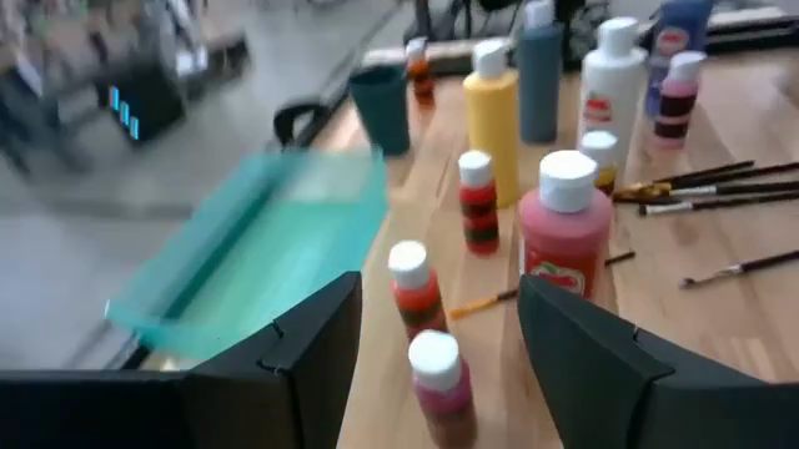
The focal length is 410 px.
[INFO] gripper advance to level with the purple bottle at pixel (442,382) (centimetres): 7.1
[INFO] gripper advance to level with the white cap at pixel (567,175) (centimetres): 10.4
[INFO] gripper advance to level with the pink bottle at pixel (564,210) (centimetres): 10.7
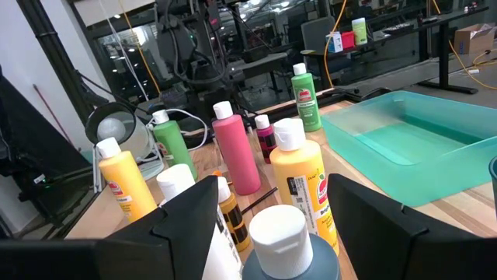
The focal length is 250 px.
[INFO] gripper advance to level with the green bottle at pixel (172,144) (centimetres): 37.7
